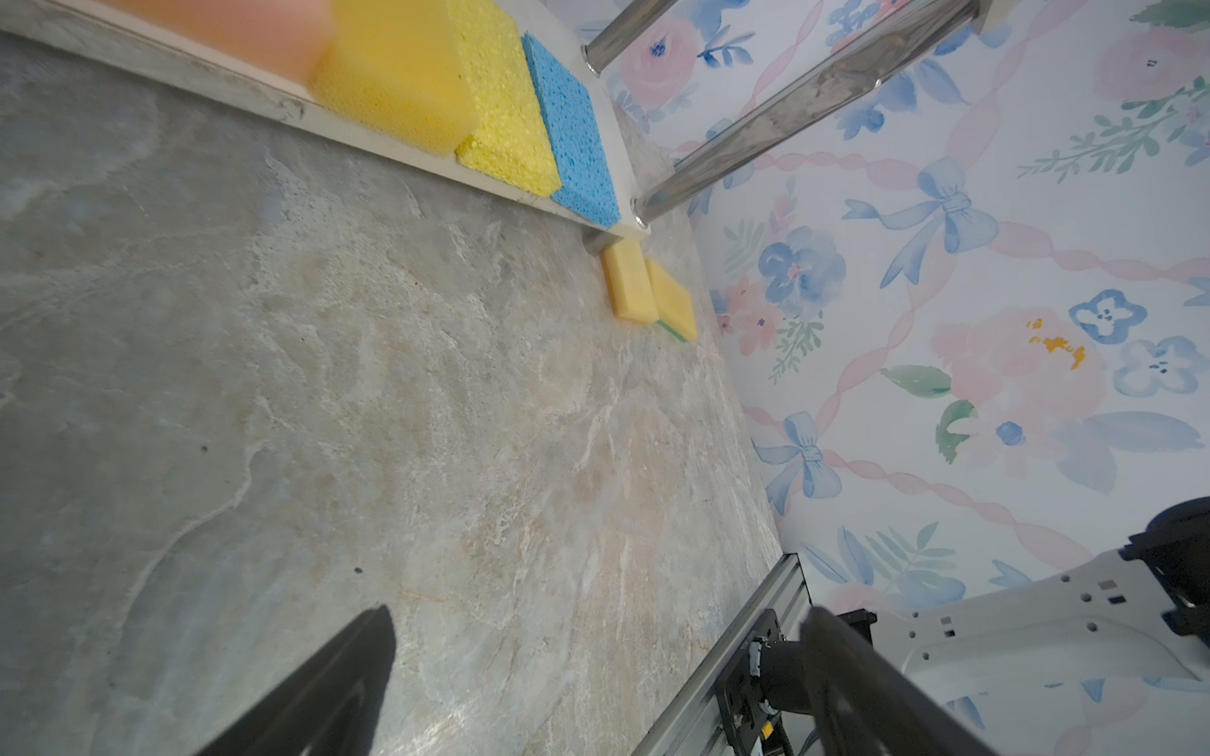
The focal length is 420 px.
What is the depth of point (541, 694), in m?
0.261
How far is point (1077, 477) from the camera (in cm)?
55.1
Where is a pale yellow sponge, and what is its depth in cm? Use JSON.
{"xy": [388, 77], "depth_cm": 17.9}
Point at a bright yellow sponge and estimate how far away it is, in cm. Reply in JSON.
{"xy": [674, 300], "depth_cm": 57.0}
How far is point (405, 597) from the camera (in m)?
0.213
